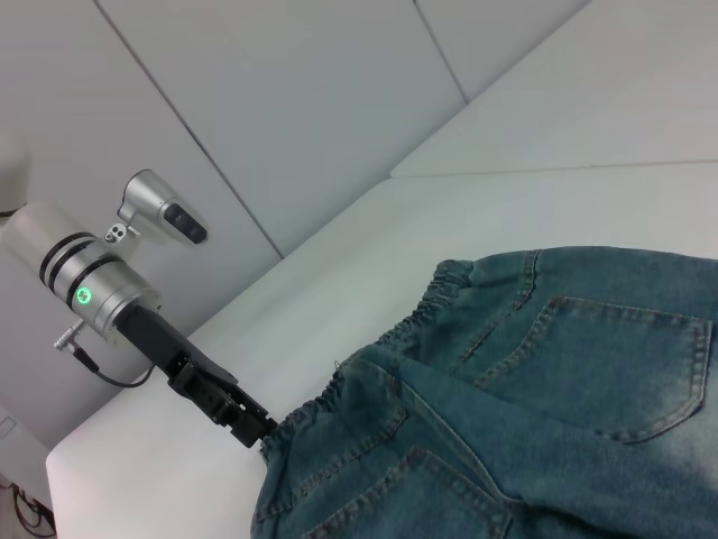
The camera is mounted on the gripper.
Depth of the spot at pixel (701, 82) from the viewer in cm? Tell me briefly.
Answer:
66.5 centimetres, roughly.
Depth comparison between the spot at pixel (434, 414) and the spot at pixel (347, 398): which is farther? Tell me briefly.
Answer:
I'd go with the spot at pixel (347, 398).
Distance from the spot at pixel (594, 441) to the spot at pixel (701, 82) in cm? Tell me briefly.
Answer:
Roughly 47.3 centimetres in a straight line.
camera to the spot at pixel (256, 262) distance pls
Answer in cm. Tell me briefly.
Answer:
The depth is 96.6 centimetres.
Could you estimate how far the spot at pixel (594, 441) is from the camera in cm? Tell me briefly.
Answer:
Looks like 33.8 centimetres.
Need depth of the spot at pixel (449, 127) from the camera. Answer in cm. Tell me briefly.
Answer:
Somewhere near 102.7 centimetres.
